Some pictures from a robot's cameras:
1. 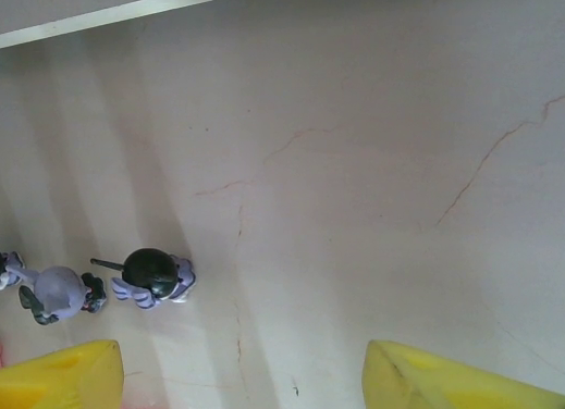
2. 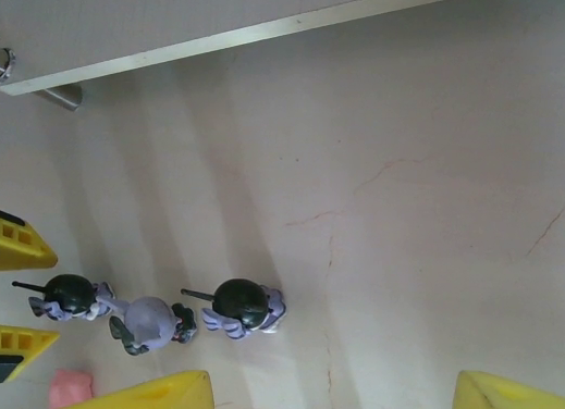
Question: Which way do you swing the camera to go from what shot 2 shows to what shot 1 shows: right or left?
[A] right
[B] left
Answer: [A] right

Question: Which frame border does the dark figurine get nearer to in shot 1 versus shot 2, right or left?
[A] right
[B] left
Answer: [B] left

